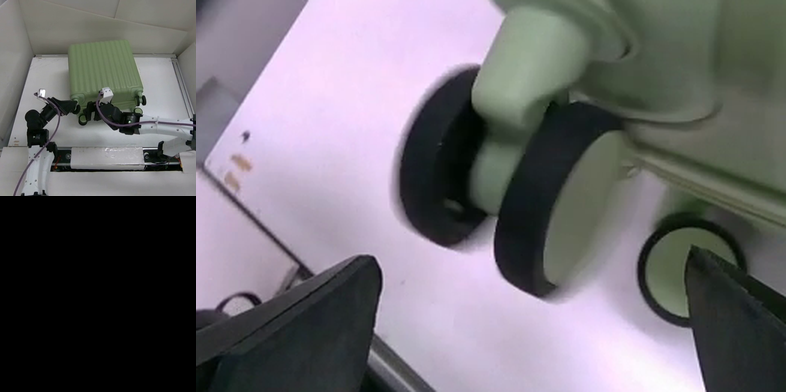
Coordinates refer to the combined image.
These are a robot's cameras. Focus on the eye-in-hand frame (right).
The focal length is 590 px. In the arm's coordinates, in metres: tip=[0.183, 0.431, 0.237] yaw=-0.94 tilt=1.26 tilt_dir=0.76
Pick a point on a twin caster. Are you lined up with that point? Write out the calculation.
Twin caster: at (550, 201)
Spot straight below the gripper: (528, 263)
Error right in the picture ≈ 0.009 m
Error up in the picture ≈ 0.013 m
Picture right, in the arm's axes = (cos(yaw), sin(yaw)) = (cos(-0.94), sin(-0.94)) = (0.590, -0.808)
Picture up, in the arm's axes = (-sin(yaw), cos(yaw)) = (0.808, 0.590)
Move = error right · picture right + error up · picture up = 0.009 · (0.590, -0.808) + 0.013 · (0.808, 0.590) = (0.016, 0.000) m
Goal = tip + move = (0.183, 0.431) + (0.016, 0.000) = (0.199, 0.431) m
Length of the move = √(0.016² + 0.000²) = 0.016 m
Lined up (within 0.02 m)? 0.016 < 0.02, so yes
